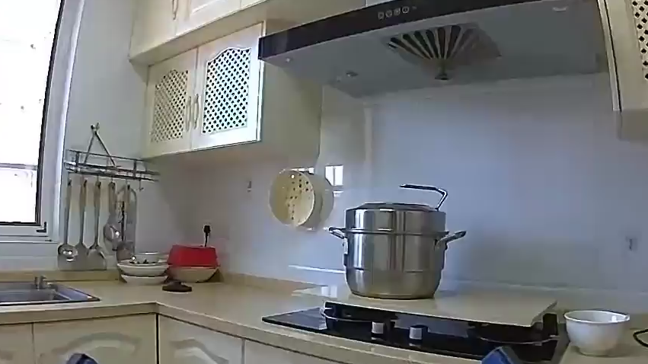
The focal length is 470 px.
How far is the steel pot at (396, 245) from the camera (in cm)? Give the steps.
Actual size ≈ 27.2 cm
Edges: (346, 271), (445, 228)
Size in pixels = sqrt((445 - 346)^2 + (271 - 228)^2) = 108 px
Distance = focal length * actual size / size in pixels = 470 * 27.2 / 108 = 118.4 cm
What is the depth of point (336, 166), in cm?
166.1
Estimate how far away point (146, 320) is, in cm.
136.4
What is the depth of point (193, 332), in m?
1.28
